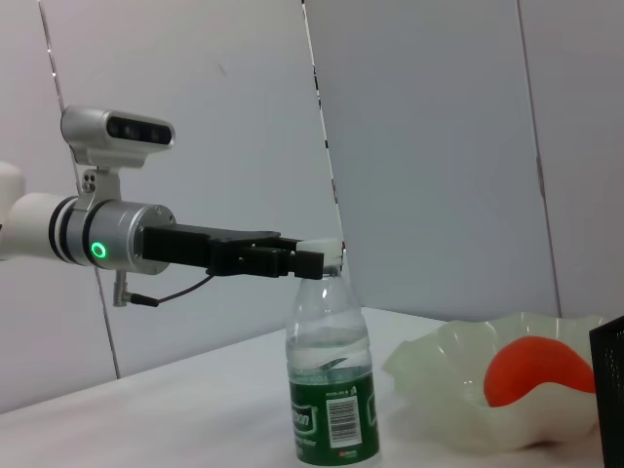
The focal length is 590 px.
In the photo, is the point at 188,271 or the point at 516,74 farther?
the point at 188,271

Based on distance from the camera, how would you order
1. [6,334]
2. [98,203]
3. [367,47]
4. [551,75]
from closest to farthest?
[98,203] → [551,75] → [6,334] → [367,47]

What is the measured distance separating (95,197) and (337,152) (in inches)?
22.68

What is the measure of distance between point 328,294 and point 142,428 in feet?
1.08

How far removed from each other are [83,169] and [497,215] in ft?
1.83

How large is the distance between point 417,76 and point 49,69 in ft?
1.62

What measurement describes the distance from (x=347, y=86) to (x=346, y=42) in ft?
0.22

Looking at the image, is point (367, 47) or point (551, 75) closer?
point (551, 75)

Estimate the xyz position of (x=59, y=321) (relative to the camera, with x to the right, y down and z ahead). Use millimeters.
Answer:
(-349, 116, 805)

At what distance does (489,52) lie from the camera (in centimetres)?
71.8

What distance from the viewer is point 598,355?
1.142ft

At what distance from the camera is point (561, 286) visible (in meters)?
0.70

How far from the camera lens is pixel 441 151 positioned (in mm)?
812

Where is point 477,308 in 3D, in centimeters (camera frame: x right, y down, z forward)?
(21.7, 10.0, 81.2)

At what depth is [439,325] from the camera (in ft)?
2.74

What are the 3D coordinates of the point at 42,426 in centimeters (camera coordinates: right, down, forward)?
(-31.6, 21.9, 68.2)

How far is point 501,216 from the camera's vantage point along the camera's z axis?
75.0 centimetres

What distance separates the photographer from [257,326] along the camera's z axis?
0.95 m

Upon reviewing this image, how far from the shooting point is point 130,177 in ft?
2.78

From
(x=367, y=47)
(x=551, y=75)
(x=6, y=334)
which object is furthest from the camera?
(x=367, y=47)

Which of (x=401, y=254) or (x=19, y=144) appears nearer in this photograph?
(x=19, y=144)

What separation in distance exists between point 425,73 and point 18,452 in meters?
0.67

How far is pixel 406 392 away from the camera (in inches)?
19.25
